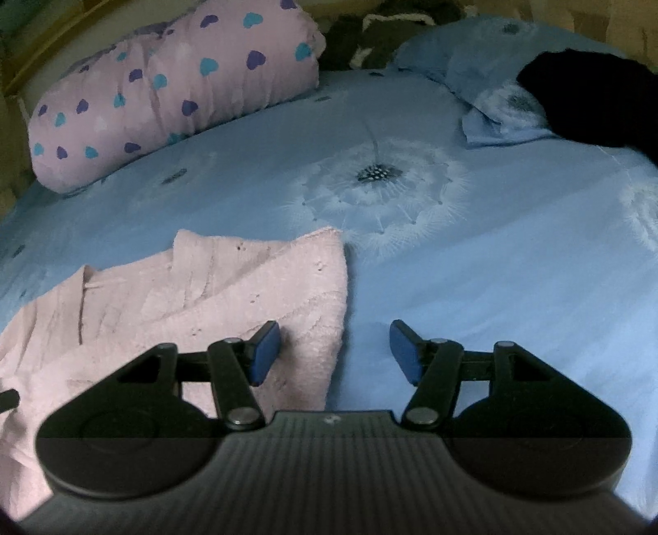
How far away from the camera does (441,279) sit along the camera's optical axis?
0.590 feet

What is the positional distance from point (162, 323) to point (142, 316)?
56mm

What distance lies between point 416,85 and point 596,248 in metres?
0.508

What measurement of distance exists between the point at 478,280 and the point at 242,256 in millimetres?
167

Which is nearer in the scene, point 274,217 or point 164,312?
point 164,312

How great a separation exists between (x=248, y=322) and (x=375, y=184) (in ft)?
0.562

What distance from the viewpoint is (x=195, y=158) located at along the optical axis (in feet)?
1.708

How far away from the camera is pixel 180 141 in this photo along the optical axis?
0.634 m

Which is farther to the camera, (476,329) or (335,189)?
(335,189)

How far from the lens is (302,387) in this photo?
127 mm

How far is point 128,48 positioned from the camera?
19.83 inches

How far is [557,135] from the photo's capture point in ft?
0.885

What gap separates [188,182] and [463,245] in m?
0.404

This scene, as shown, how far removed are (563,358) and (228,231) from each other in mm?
281

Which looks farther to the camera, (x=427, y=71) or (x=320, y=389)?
(x=427, y=71)

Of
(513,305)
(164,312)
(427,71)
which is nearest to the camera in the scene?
(513,305)

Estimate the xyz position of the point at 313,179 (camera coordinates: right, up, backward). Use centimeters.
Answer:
(-2.1, 8.0, -31.1)

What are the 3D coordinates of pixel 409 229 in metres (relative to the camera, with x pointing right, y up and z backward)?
(0.056, 0.020, -0.220)

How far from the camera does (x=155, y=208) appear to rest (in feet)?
1.269

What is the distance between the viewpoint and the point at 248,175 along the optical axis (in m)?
0.365

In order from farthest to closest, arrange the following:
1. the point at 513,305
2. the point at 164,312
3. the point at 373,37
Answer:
the point at 373,37 → the point at 164,312 → the point at 513,305

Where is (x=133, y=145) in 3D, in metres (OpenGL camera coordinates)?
(-0.489, 0.270, -0.590)

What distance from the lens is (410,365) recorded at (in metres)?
0.101
